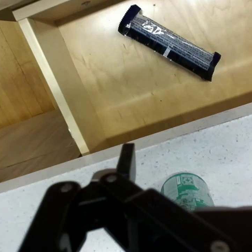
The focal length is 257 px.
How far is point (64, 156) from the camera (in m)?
0.449
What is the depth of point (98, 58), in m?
0.403
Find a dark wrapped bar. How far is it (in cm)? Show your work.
Position in the image: (170, 44)
Opposite edges: (123, 16), (214, 69)
Span in pixels = √((214 - 123)² + (69 - 16)²) = 105 px
Actual span ≈ 15.5 cm
Distance from the camera = focal length · actual span / span in pixels = 257 · 15.5 / 105 = 37.9 cm
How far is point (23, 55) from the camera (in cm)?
110.3
